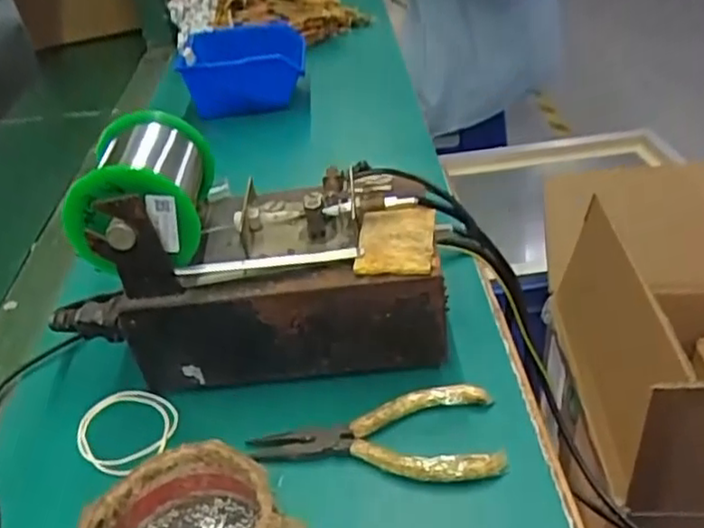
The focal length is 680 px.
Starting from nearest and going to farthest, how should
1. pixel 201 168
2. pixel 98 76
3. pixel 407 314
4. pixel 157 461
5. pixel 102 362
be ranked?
pixel 157 461 → pixel 407 314 → pixel 201 168 → pixel 102 362 → pixel 98 76

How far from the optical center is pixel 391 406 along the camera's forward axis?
14.67 inches

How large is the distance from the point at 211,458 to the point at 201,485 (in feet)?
0.090

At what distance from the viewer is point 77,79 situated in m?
1.072

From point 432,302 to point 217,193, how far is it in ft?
0.549

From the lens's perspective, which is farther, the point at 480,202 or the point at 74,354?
the point at 480,202

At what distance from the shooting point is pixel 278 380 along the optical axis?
1.324 feet

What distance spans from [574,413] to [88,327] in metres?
0.568

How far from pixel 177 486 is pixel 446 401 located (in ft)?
0.484

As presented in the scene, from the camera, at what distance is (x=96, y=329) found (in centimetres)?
39.2

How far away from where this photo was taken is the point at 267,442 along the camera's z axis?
1.206ft

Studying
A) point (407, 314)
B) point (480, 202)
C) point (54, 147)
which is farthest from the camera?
point (480, 202)

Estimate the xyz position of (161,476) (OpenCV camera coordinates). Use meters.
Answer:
(-0.089, 0.099, 0.321)

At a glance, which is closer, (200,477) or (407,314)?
(200,477)

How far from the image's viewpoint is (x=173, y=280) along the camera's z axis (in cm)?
37.1

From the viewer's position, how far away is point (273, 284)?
1.215 feet

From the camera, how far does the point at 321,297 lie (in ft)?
1.215

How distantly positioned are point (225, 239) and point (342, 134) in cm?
32.3

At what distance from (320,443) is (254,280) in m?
0.094

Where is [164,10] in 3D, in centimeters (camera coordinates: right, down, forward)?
(-26.6, -35.8, 96.6)

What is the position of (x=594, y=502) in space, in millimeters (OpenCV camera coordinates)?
(174, 171, 492)

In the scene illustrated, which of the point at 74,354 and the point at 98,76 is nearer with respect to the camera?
the point at 74,354

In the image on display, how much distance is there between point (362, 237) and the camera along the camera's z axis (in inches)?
15.54
